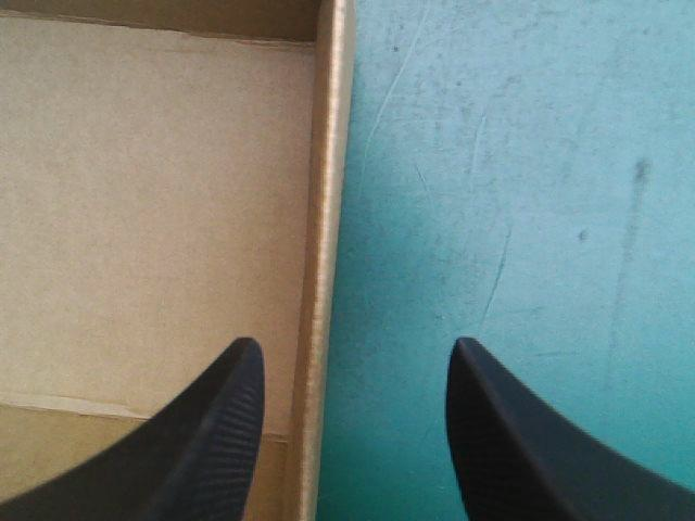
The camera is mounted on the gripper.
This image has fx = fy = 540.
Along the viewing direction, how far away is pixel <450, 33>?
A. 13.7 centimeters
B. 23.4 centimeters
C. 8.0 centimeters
B. 23.4 centimeters
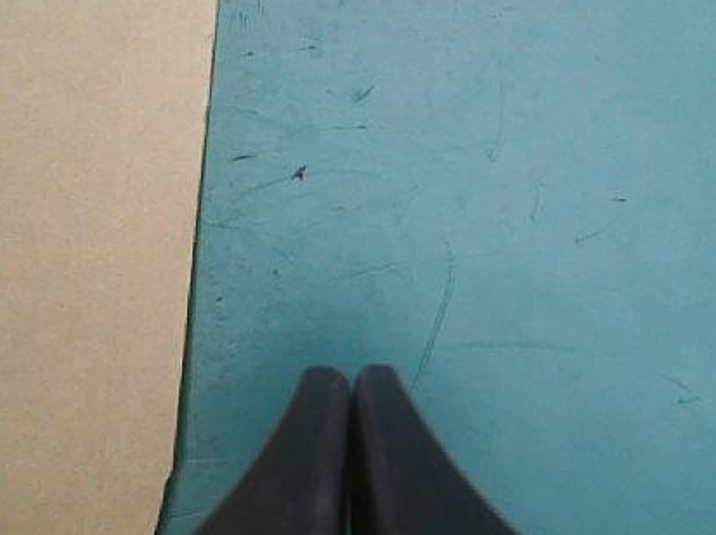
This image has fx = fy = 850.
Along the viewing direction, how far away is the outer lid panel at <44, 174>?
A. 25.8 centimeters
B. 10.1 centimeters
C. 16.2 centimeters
A. 25.8 centimeters
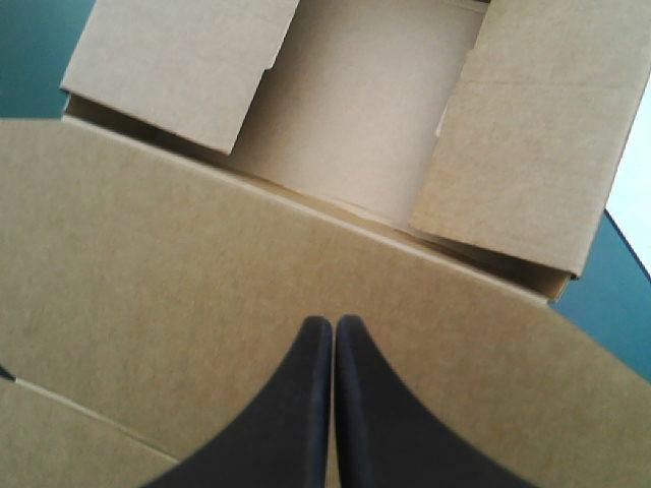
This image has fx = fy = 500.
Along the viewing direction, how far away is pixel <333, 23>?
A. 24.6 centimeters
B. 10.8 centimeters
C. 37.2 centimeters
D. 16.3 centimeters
C. 37.2 centimeters
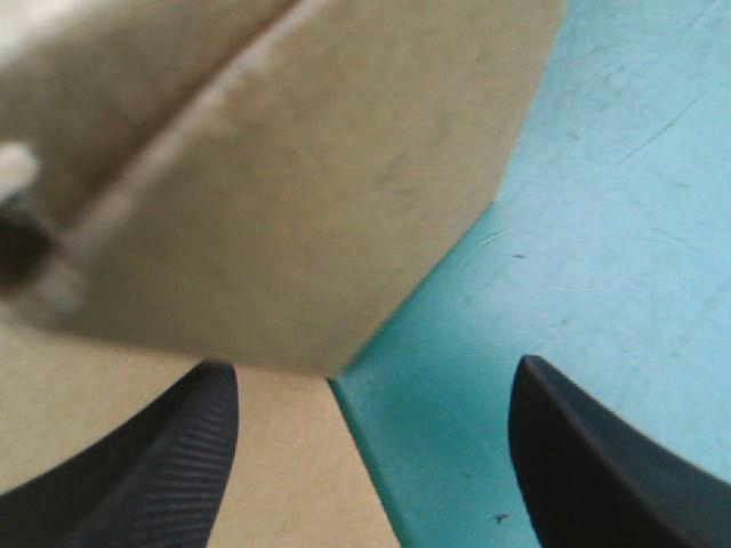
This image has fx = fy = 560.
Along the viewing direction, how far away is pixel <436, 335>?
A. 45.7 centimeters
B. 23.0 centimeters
B. 23.0 centimeters
